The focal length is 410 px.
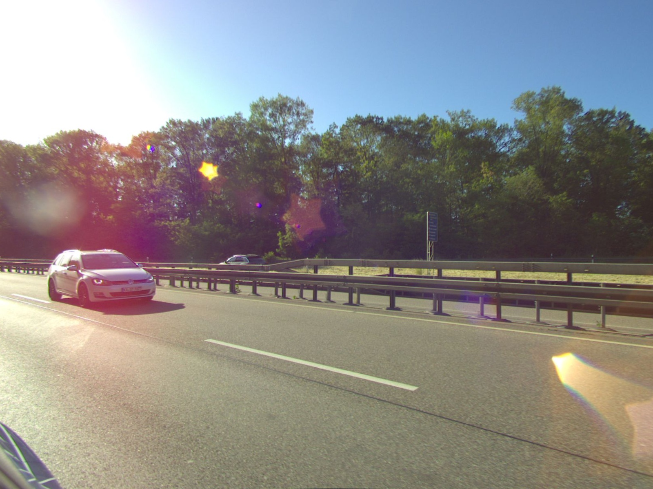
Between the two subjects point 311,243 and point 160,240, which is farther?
point 160,240

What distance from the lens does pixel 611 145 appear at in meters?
57.0

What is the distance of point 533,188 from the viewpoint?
55.8 meters

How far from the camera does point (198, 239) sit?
65809 millimetres

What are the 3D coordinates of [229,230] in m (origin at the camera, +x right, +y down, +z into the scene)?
(-18.21, -2.68, 77.06)

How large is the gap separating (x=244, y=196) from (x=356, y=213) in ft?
86.8

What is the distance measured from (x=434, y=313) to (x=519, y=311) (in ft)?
8.57

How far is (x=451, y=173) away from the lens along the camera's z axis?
64959mm

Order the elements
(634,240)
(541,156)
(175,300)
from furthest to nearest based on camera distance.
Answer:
(541,156) > (634,240) > (175,300)

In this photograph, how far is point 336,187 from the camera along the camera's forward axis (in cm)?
7098

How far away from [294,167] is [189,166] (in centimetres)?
2236

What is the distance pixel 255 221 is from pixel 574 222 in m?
53.3

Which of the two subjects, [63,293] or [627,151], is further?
[627,151]

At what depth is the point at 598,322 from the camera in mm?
10376

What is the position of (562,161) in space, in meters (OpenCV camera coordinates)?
(38.32, -13.13, 65.16)

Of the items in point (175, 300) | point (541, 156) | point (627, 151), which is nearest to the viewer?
point (175, 300)

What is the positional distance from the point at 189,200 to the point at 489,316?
74936 mm

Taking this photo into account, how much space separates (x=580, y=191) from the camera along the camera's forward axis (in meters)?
59.4

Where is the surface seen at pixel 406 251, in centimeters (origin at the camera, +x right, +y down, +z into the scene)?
(1034, 89, 5234)

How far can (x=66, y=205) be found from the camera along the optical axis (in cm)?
7988

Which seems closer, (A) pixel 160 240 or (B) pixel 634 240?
(B) pixel 634 240

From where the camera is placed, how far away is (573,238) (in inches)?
1904

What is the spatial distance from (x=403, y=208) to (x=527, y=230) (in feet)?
85.2
